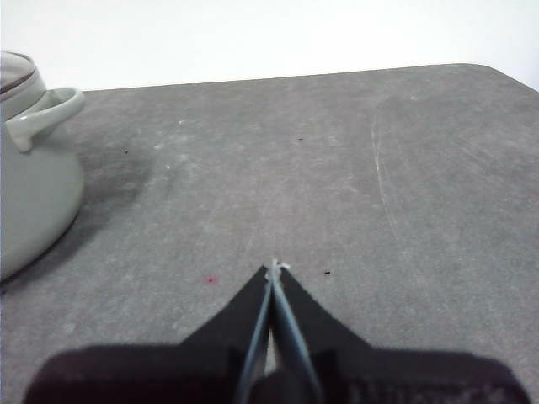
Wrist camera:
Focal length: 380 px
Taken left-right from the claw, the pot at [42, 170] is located 18 cm left.
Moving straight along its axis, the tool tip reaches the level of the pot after 17 cm.
